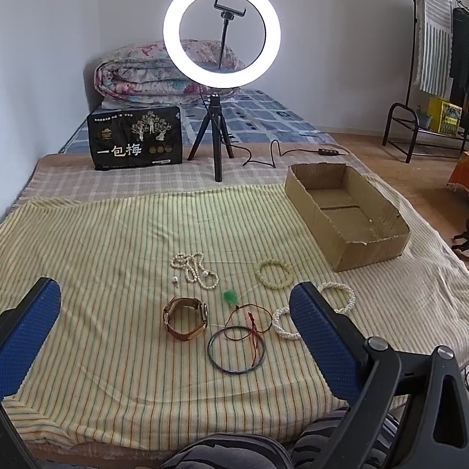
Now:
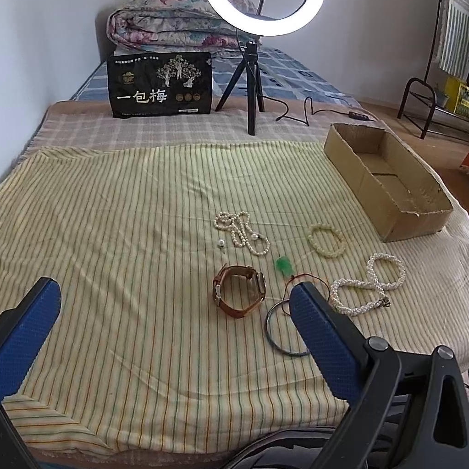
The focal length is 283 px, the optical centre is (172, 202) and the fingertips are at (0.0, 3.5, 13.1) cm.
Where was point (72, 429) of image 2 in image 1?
[43, 423]
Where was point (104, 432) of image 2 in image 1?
[67, 426]
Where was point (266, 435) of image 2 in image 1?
[202, 438]
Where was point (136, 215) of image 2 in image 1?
[106, 256]
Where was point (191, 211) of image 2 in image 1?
[152, 253]
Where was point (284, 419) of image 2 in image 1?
[218, 425]
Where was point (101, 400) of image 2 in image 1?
[67, 401]
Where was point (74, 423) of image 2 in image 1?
[44, 418]
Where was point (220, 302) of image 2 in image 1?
[168, 328]
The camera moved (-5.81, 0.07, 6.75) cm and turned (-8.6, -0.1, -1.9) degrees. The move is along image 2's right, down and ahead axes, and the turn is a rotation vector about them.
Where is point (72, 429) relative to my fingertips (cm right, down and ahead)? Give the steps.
Same point in image 1: (43, 423)
Lens distortion: too large to triangulate
Depth ≈ 17.2 cm
Right of the camera ≈ -8.5 cm
Down from the camera ≈ 19.4 cm
Offset = (right, down, depth) - fingertips = (-8.5, 19.4, 17.2) - (0.0, 3.5, 13.1) = (-8.5, 15.9, 4.1) cm
Would the fingertips close on that exact spot? no
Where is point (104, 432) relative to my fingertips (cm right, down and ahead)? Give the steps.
Same point in image 1: (67, 426)
Lens distortion: too large to triangulate
Depth ≈ 17.7 cm
Right of the camera ≈ -5.8 cm
Down from the camera ≈ 19.7 cm
Offset = (right, down, depth) - fingertips = (-5.8, 19.7, 17.7) - (0.0, 3.5, 13.1) = (-5.8, 16.2, 4.6) cm
Would the fingertips close on that exact spot? no
